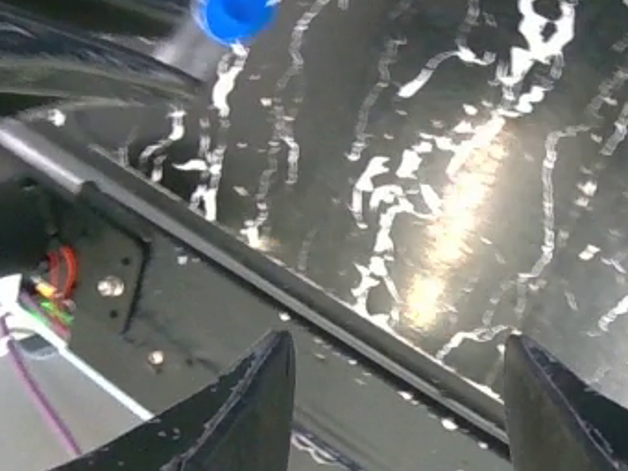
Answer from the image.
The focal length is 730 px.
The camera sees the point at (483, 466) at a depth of 0.367 metres.
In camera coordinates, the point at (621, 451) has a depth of 0.080 metres.
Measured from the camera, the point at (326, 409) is 0.419 metres away.
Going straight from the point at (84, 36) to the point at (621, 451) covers 0.139 metres.
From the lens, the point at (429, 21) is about 0.345 metres away.
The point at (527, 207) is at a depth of 0.333 metres.
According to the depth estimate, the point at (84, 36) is 0.165 metres from the camera.
